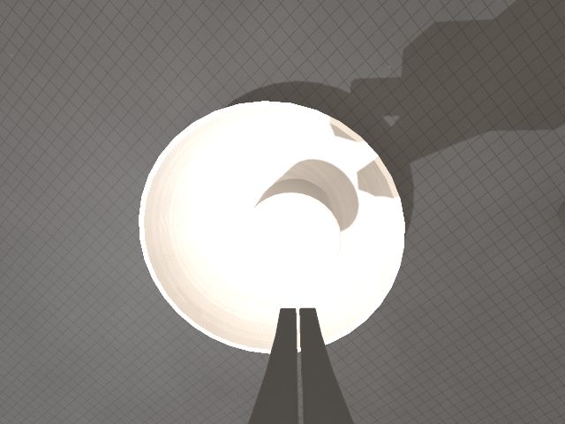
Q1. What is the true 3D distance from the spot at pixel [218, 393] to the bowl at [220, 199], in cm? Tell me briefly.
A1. 17.6 cm

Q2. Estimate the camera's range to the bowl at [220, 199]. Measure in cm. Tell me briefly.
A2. Somewhere near 21.3 cm.

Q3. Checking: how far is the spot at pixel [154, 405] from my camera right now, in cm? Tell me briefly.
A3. The depth is 27.4 cm.

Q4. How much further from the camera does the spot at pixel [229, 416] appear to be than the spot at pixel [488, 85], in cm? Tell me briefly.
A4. Depth difference is 8.6 cm.

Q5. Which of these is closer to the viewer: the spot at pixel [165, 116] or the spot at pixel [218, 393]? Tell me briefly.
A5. Pretty sure it's the spot at pixel [165, 116].

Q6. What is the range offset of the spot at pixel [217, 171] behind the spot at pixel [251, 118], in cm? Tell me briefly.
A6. 3.0 cm.

